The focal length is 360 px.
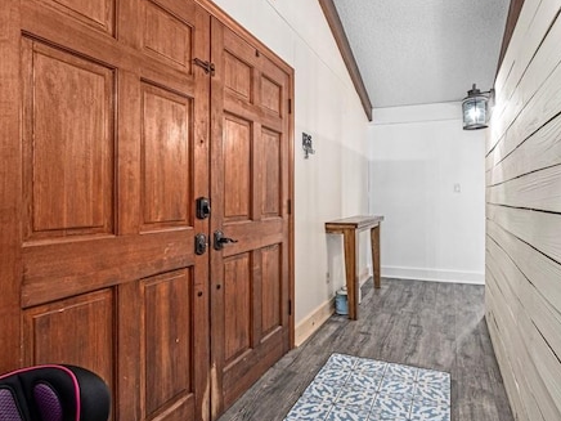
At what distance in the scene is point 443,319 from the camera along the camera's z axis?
3211 millimetres

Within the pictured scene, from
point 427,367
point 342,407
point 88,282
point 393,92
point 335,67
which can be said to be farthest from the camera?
point 393,92

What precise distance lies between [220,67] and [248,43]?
1.18 feet

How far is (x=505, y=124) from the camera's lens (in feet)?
6.60

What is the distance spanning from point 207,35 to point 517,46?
5.17 feet

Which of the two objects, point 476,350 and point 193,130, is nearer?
point 193,130

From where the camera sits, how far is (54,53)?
3.93 ft

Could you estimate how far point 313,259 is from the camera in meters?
3.04

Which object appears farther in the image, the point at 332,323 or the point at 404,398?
the point at 332,323

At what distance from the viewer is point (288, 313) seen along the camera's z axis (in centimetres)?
264

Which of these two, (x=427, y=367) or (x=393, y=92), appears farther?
(x=393, y=92)

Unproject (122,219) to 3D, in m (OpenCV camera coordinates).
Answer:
(-0.57, 0.03, 1.42)

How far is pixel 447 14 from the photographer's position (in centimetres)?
313

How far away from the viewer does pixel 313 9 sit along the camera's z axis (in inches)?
119

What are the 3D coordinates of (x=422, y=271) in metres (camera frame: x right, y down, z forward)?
(1.95, 0.82, 4.75)

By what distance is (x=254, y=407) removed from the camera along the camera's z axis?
199cm

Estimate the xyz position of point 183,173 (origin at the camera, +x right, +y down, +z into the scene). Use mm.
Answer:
(-429, -172, 1689)

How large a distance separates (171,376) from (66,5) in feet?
4.77

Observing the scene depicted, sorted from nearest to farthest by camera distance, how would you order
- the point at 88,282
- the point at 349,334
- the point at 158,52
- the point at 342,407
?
the point at 88,282, the point at 158,52, the point at 342,407, the point at 349,334

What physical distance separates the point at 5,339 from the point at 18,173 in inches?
17.9

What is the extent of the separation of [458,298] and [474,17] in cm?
288

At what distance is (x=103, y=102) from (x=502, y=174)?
214 centimetres

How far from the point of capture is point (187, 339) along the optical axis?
1.73m
